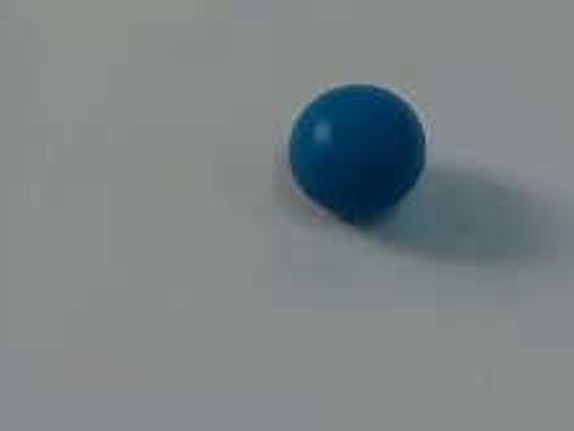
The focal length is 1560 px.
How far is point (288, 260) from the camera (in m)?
0.50
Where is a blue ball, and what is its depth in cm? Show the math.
Position in the image: (360, 137)
Opposite edges: (310, 197), (404, 103)
Apparent size = √((404 - 310)² + (197 - 103)²) = 133 px
Real size ≈ 4.2 cm
Depth = focal length × real size / apparent size = 1560 × 4.2 / 133 = 49.3 cm
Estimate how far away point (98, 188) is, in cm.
52.3
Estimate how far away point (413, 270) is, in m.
0.50
